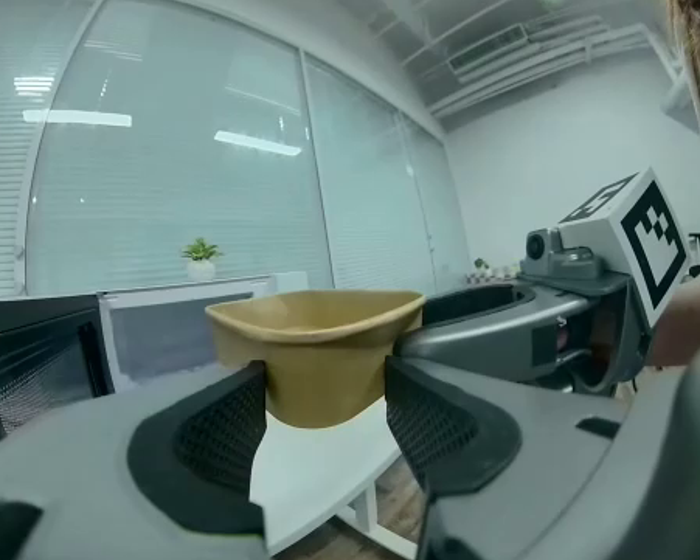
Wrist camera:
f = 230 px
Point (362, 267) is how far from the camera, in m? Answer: about 1.199 m
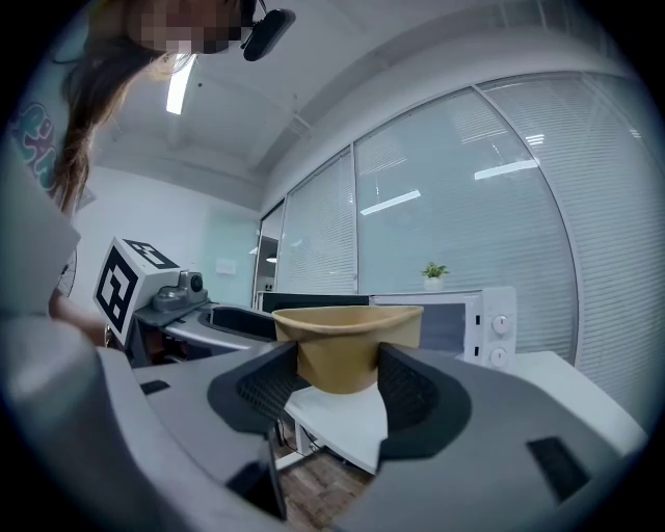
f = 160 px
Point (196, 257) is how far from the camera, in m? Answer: about 1.743 m
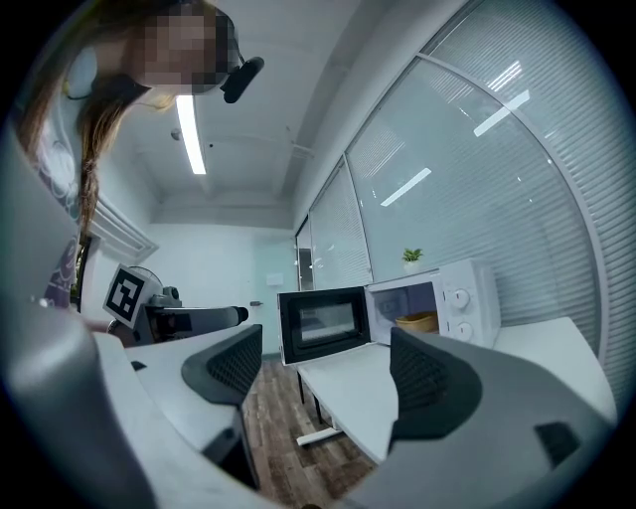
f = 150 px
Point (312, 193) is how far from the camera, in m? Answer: about 2.111 m
